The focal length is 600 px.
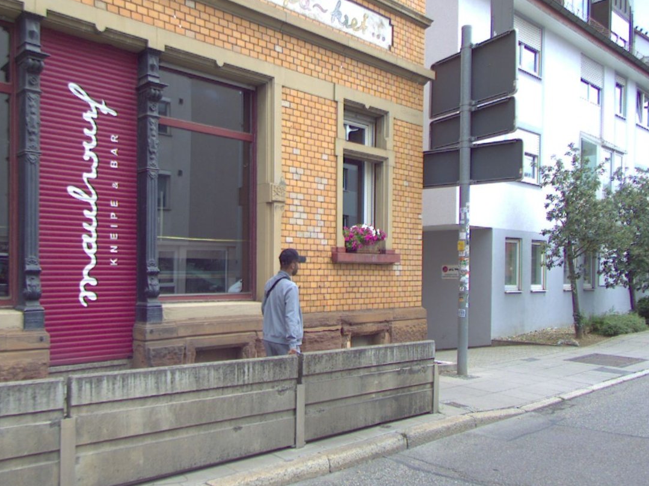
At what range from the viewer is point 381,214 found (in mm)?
9081

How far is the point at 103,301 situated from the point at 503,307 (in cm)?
1234

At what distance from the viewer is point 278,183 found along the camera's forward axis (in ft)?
24.0

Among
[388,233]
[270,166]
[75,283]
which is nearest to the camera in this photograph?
[75,283]

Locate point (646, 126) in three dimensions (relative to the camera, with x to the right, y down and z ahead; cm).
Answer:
(1135, -398, 2394)

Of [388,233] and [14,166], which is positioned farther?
[388,233]

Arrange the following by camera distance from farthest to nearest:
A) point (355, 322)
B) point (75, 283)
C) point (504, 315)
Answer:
point (504, 315)
point (355, 322)
point (75, 283)

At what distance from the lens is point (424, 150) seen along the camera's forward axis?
10.4 m

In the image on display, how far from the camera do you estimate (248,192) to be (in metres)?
7.45

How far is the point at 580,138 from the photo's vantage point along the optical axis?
19.6 meters

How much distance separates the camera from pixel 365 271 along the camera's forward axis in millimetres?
8634

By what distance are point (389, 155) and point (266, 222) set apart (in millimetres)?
2604

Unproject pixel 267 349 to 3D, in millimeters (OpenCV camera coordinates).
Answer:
(-570, 1021, 5861)

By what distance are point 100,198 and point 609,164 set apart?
17595 millimetres

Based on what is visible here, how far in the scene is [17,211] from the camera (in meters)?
5.16

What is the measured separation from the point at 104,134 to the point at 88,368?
2295 mm

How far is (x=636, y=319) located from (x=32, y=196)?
53.1 feet

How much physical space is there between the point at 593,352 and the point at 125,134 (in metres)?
10.7

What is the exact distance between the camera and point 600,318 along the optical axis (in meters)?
17.4

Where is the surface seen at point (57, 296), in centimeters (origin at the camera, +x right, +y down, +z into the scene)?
(-256, 49, 541)

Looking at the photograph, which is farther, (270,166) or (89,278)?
(270,166)

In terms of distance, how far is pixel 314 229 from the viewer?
25.8 ft
